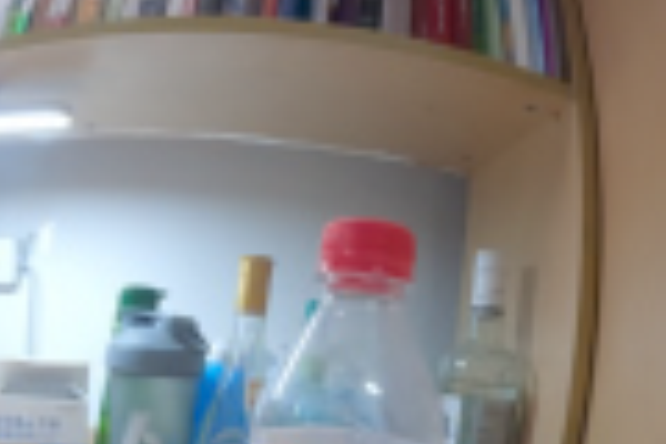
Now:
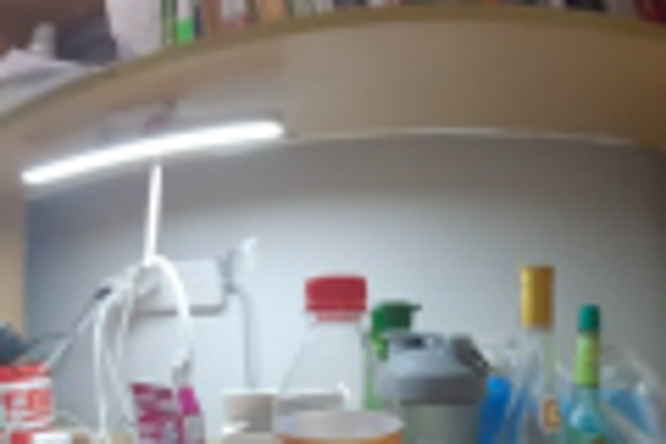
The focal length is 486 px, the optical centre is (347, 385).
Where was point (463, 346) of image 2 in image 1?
[181, 326]
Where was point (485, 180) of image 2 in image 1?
[265, 186]
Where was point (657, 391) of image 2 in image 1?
hidden
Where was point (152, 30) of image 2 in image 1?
out of view
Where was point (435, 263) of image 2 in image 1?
[204, 260]
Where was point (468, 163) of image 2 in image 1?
[253, 169]
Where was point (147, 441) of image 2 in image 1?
out of view
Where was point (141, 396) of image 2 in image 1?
out of view
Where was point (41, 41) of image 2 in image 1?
out of view
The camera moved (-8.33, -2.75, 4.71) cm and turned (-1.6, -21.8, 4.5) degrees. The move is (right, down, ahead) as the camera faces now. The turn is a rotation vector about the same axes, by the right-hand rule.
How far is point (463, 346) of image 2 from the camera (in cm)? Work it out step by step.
Same point in image 1: (181, 326)
Lens distortion: too large to triangulate
Depth by eye ≈ 39.4 cm
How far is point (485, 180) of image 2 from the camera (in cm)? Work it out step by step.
Same point in image 1: (265, 186)
Lens distortion: too large to triangulate
Depth by eye ≈ 62.5 cm
